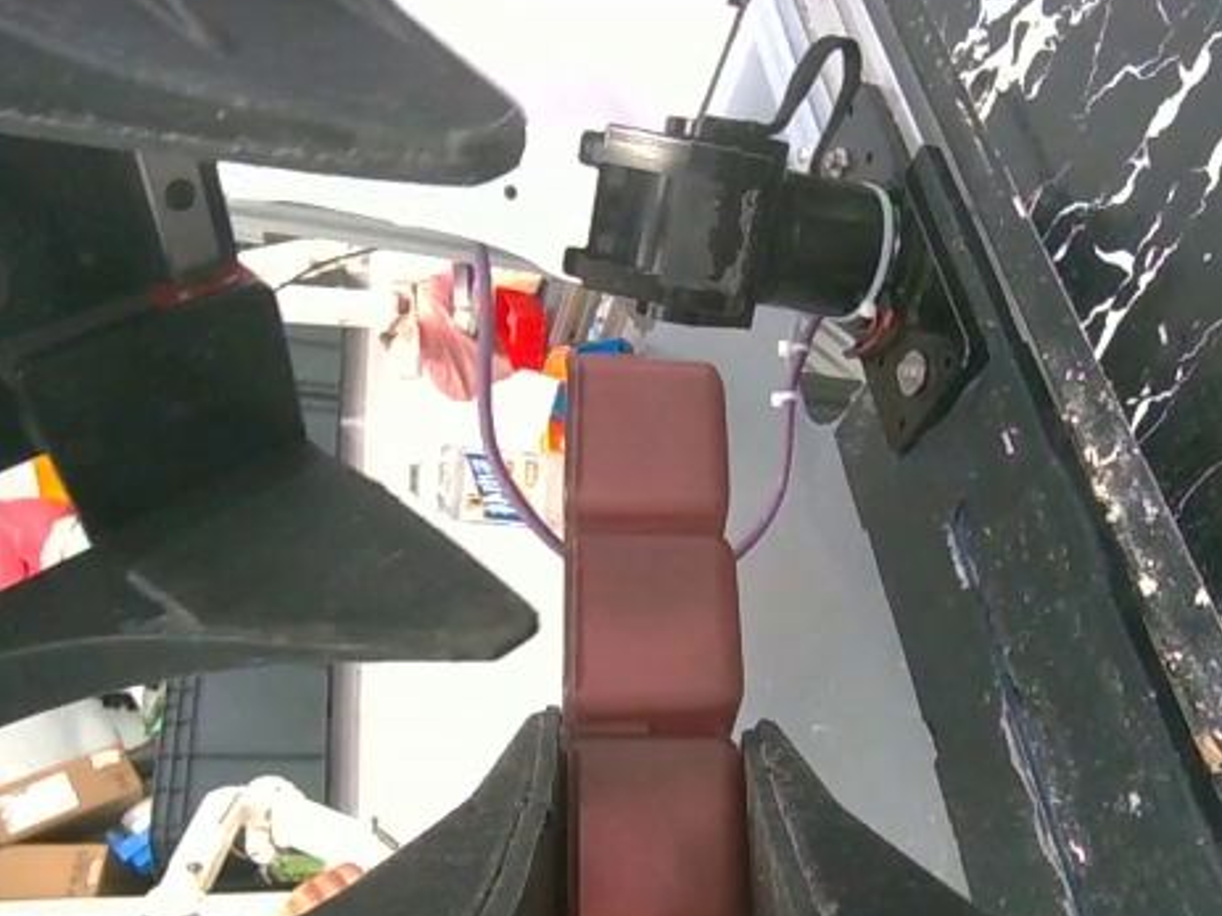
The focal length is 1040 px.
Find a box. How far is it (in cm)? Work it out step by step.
Location: (72, 801)
Edge pixels: (42, 775), (63, 838)
Span in the image = sqrt((63 - 42)**2 + (838 - 775)**2) = 66 px
Actual span ~ 14.0 cm
Distance = focal length * actual span / span in the image = 1040 * 14.0 / 66 = 220.6 cm
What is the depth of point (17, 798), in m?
2.14
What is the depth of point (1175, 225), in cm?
33.5
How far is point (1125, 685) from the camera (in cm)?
35.0
